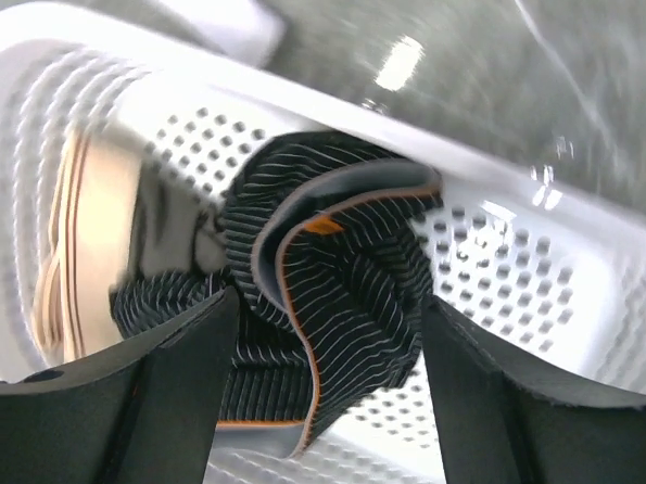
the white perforated basket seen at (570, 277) approach-axis distance ahead of gripper: 5.3 centimetres
gripper lateral delta to the white perforated basket: right 12.5 centimetres
